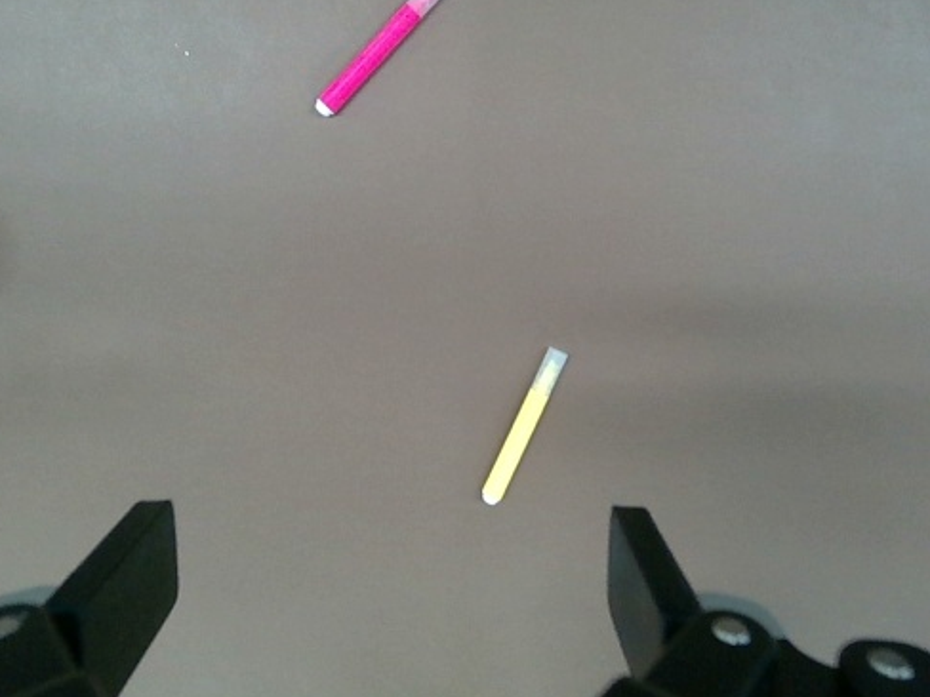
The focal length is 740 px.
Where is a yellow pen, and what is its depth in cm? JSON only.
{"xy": [521, 425], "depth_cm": 56.5}
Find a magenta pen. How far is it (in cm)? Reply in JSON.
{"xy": [384, 44], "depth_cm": 52.4}
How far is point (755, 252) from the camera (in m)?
0.551
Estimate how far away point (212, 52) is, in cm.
53.5
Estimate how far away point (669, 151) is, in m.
0.541
